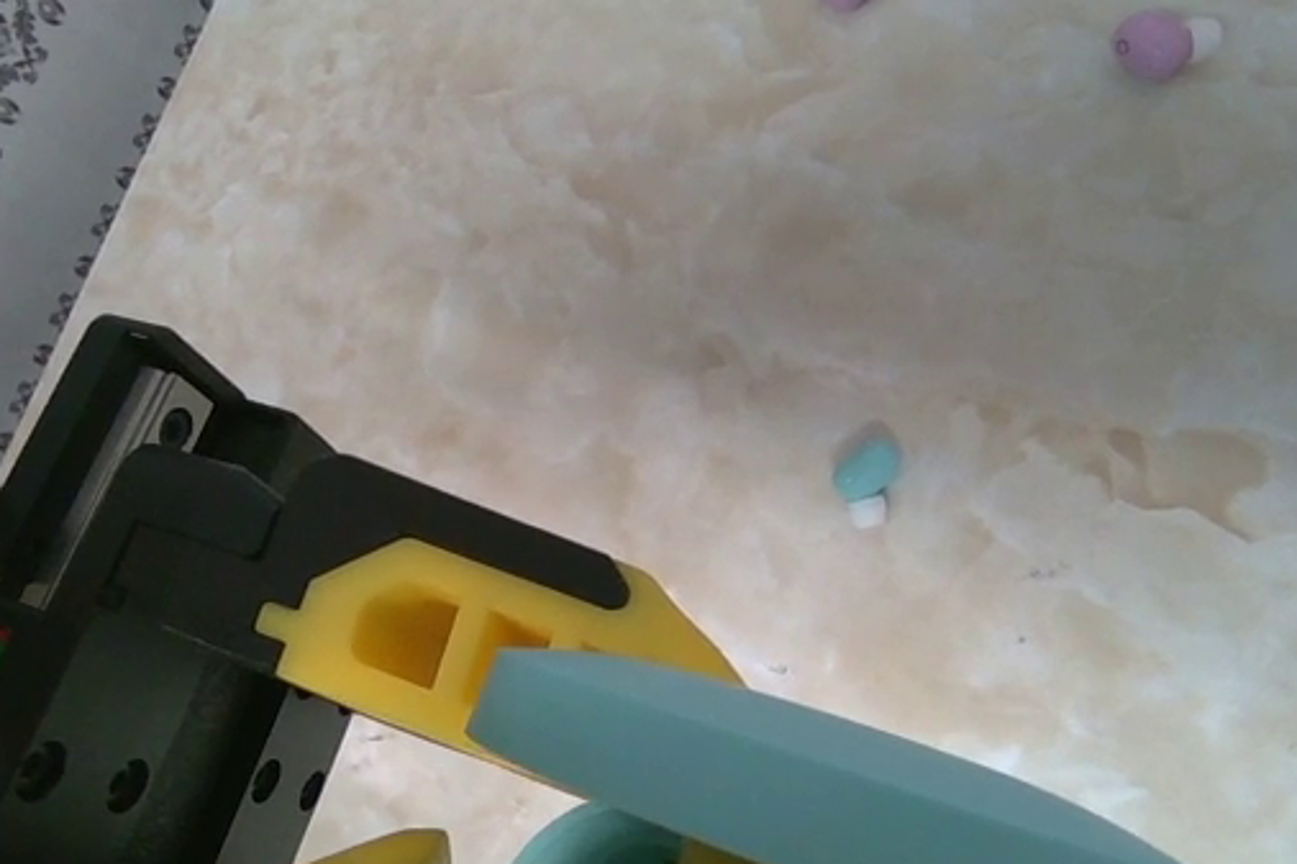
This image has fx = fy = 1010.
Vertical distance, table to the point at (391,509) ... 0.232 m.
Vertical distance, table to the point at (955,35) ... 0.000 m.
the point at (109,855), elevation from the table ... 0.233 m.
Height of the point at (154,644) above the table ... 0.236 m.
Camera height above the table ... 0.319 m.
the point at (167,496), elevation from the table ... 0.244 m.
